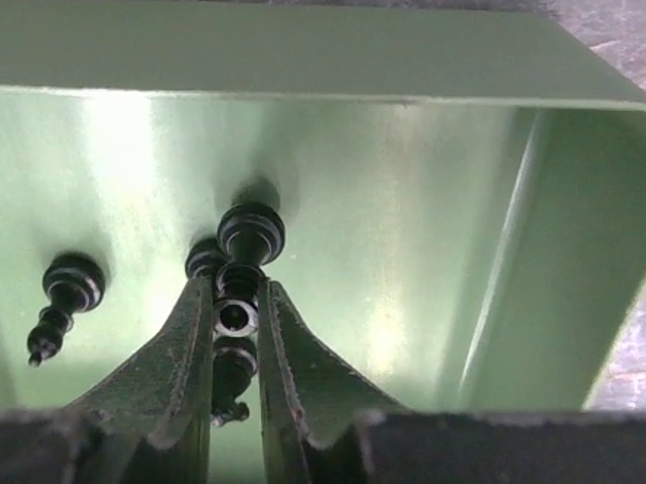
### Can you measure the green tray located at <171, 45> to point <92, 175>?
7.1 cm

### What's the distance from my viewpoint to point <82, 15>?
13.0 cm

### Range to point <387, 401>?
8.3 cm

